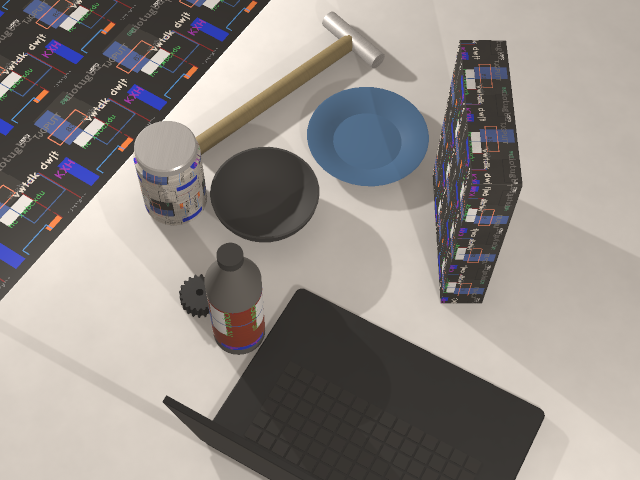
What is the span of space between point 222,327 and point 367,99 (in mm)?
441

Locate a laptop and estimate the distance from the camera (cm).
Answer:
(362,407), 124.3 cm

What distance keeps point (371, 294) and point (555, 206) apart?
293mm

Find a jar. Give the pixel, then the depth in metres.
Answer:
(170,172), 1.273 metres

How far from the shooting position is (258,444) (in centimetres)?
121.9

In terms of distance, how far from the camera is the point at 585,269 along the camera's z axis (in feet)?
4.459

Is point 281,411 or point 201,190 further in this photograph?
point 201,190

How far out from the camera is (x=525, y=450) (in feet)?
4.003

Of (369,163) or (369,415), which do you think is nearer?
(369,415)

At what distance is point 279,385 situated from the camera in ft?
4.120

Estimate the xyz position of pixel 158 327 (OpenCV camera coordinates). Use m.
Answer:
(-0.207, 0.112, 1.306)

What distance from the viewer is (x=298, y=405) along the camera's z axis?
1.243 m

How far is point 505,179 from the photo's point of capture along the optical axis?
1088 millimetres

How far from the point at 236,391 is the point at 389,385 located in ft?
0.619

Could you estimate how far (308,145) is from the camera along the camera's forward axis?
56.32 inches

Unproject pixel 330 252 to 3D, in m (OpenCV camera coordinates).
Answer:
(0.014, 0.017, 1.366)

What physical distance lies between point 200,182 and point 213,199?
0.032 metres

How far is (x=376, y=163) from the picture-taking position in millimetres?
1434

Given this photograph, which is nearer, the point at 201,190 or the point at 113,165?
the point at 201,190
